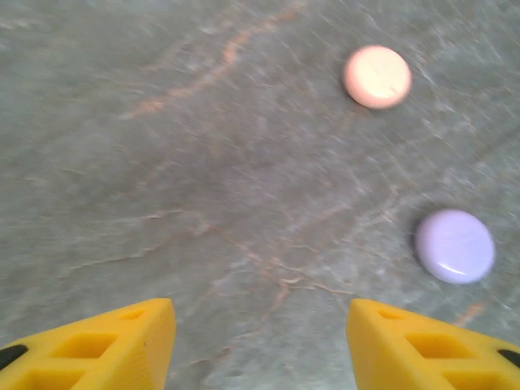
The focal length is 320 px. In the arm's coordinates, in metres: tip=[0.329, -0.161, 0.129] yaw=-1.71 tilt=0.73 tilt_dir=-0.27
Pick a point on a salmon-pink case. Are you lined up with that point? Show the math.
Salmon-pink case: at (376, 76)
Going straight down, the gripper lands at: (242, 297)
Error right in the image: about 0.098 m
Error up in the image: about 0.154 m
Image right, in the arm's axes = (cos(yaw), sin(yaw)) = (cos(-1.71), sin(-1.71)) = (-0.139, -0.990)
Image up, in the arm's axes = (-sin(yaw), cos(yaw)) = (0.990, -0.139)
Move = error right * image right + error up * image up = 0.098 * (-0.139, -0.990) + 0.154 * (0.990, -0.139) = (0.139, -0.118) m
New position = tip + move = (0.329, -0.161) + (0.139, -0.118) = (0.468, -0.279) m
Distance to move = sqrt(0.139^2 + (-0.118)^2) = 0.182 m
Lined up (within 0.02 m)? 0.182 >= 0.02, so no
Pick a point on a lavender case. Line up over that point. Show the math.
Lavender case: at (455, 246)
Going straight down, the gripper lands at: (242, 297)
Error right in the image: about 0.138 m
Error up in the image: about 0.030 m
Image right, in the arm's axes = (cos(yaw), sin(yaw)) = (cos(-1.71), sin(-1.71)) = (-0.139, -0.990)
Image up, in the arm's axes = (-sin(yaw), cos(yaw)) = (0.990, -0.139)
Move = error right * image right + error up * image up = 0.138 * (-0.139, -0.990) + 0.030 * (0.990, -0.139) = (0.011, -0.141) m
New position = tip + move = (0.329, -0.161) + (0.011, -0.141) = (0.340, -0.302) m
Distance to move = sqrt(0.011^2 + (-0.141)^2) = 0.141 m
Lined up to begin with (within 0.02 m)? 0.141 >= 0.02, so no
